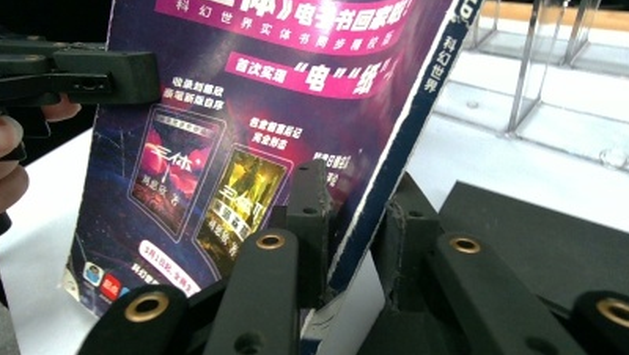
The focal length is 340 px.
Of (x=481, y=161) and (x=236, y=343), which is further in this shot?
(x=481, y=161)

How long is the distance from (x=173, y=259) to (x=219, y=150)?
63 millimetres

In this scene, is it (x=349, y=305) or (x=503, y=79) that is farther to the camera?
(x=503, y=79)

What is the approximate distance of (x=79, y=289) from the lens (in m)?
0.20

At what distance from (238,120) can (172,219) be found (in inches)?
2.47

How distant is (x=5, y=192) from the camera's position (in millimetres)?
199

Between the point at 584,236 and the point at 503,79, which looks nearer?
the point at 584,236

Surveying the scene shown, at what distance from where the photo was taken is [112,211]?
0.19 metres

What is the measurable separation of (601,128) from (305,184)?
0.805 feet

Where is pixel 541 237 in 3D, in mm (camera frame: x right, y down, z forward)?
(103, 28, 153)

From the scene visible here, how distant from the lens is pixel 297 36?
0.14 metres

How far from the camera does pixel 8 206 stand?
0.668 ft

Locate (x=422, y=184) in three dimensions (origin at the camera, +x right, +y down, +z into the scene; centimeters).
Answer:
(7.6, 0.5, 23.9)

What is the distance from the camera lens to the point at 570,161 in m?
0.22

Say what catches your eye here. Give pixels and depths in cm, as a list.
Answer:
- flat black book (537, 233): 15.5 cm
- purple magazine (247, 109): 15.6 cm

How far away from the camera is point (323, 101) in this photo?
143 millimetres

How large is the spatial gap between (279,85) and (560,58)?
0.27 m

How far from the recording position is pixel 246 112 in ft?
0.51
